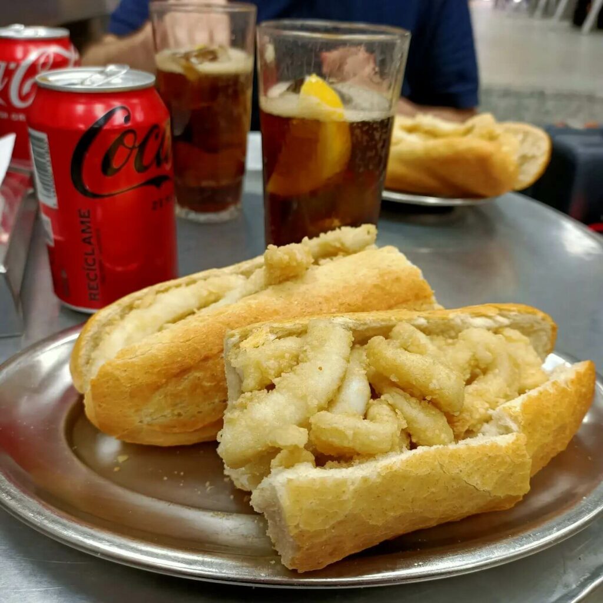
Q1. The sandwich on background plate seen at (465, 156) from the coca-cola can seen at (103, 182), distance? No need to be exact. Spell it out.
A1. two hundred sixty-nine millimetres

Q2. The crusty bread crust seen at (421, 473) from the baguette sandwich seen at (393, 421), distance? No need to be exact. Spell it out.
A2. twenty-two millimetres

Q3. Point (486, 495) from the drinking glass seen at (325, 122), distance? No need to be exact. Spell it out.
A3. two hundred fifteen millimetres

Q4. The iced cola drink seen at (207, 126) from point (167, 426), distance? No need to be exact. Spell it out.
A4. two hundred thirty-three millimetres

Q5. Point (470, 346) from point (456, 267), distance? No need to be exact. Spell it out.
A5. two hundred five millimetres

